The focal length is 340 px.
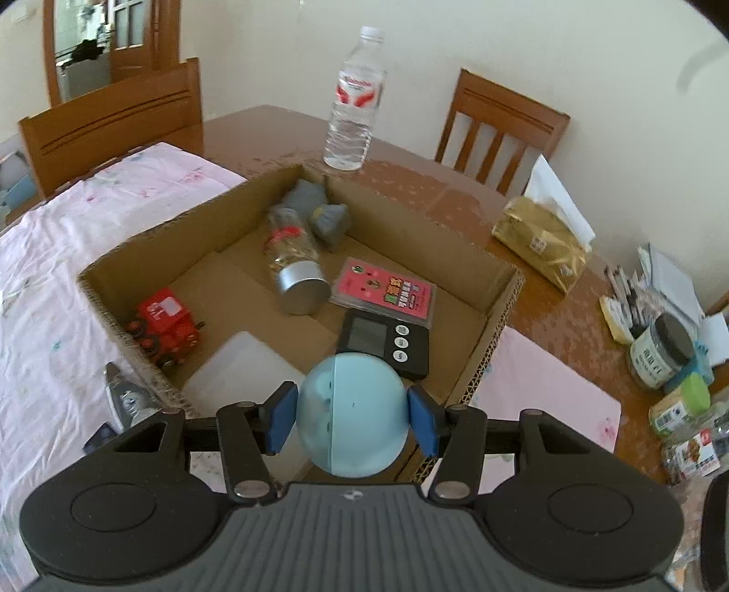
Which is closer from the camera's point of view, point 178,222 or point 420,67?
point 178,222

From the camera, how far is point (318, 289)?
249 millimetres

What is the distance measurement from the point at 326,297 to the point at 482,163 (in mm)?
1019

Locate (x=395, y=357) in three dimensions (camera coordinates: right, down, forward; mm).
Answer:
(31, 33, 242)

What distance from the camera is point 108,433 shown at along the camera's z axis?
0.17m

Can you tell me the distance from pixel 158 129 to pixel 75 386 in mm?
553

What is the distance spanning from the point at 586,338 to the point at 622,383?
0.240ft

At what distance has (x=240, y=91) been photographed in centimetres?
141.8

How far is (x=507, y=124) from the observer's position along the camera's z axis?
88.5cm

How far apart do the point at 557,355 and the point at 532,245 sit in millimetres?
149

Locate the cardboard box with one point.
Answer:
[496, 291]

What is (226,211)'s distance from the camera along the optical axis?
11.14 inches

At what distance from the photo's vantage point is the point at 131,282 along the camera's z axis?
22.8cm

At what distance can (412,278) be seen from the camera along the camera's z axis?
1.003 ft

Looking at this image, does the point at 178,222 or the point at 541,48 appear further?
the point at 541,48

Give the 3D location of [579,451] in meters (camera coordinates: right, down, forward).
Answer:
(0.056, 0.034, 0.065)

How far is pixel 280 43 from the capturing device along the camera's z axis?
1137 millimetres

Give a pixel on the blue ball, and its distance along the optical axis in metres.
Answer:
(352,416), 0.119 metres

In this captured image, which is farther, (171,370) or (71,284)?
(71,284)
